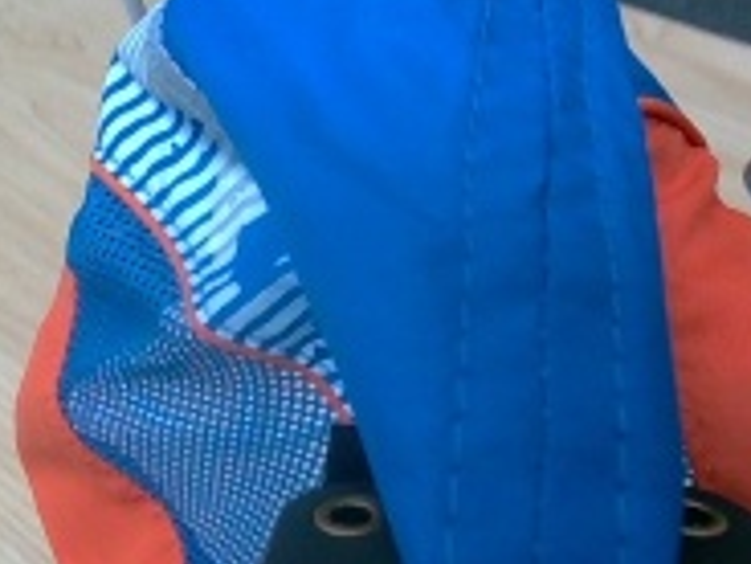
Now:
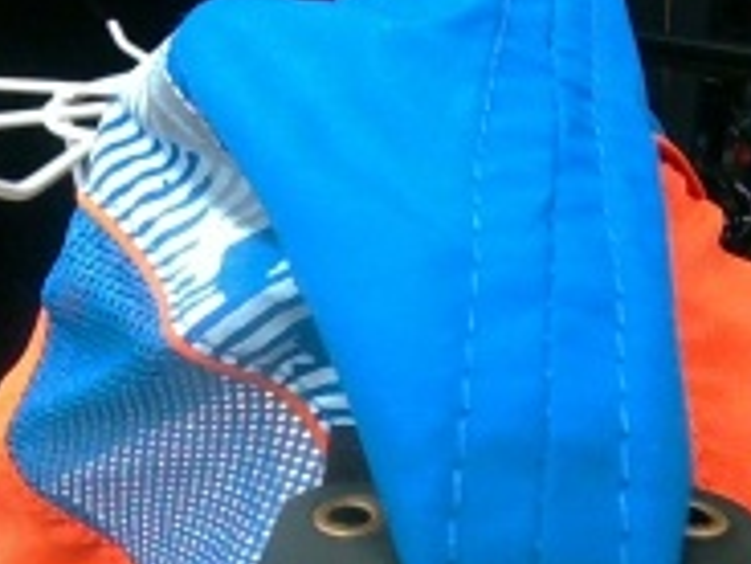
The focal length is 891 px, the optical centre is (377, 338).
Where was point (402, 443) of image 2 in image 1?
moved
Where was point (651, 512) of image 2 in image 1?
moved
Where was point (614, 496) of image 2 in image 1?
moved
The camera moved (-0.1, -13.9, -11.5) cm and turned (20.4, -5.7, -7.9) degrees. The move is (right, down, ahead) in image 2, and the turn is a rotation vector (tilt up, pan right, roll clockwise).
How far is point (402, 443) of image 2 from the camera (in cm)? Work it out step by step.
In image 1: it moved, so can't triangulate
Depth by eye ≈ 7.5 cm
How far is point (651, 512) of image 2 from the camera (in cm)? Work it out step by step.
In image 1: it moved, so can't triangulate
Depth by eye ≈ 7.0 cm
